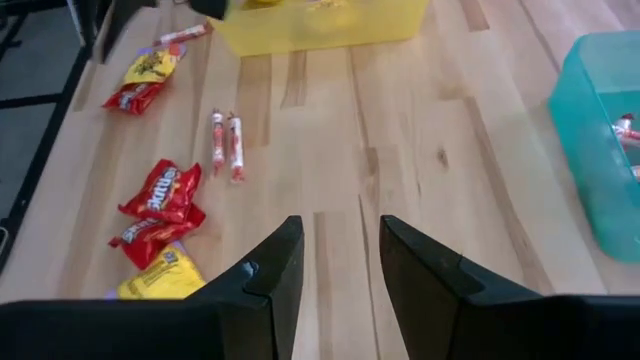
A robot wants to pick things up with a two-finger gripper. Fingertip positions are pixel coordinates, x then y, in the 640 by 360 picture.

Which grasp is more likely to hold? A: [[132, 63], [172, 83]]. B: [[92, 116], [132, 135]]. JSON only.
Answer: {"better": "A", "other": "misses"}

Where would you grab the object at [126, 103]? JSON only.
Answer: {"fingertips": [[120, 77], [174, 83]]}

